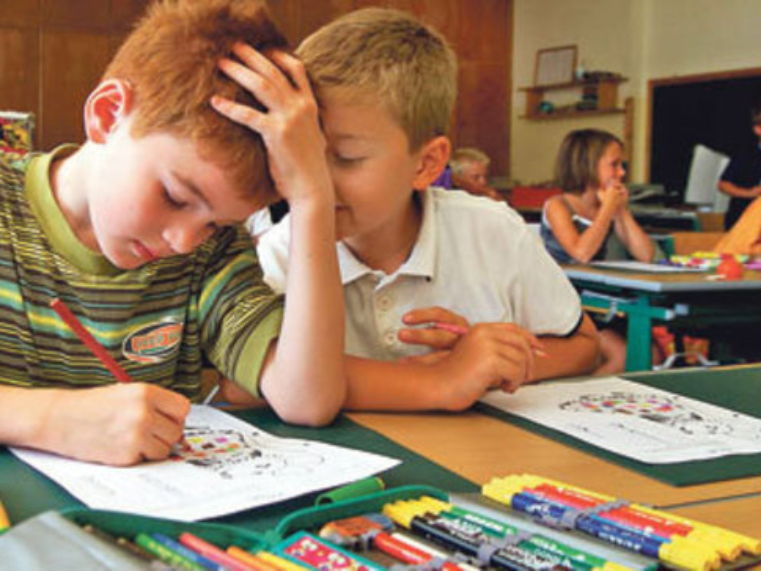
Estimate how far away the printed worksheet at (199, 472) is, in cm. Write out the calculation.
Endpoints: (11, 450), (399, 465)
True size ≈ 32.8 cm
Size in the image = √((399 - 11)² + (465 - 450)²) = 388 px
Focal length ≈ 940 px
Distance from the camera = focal length × true size / size in the image = 940 × 32.8 / 388 = 79.5 cm
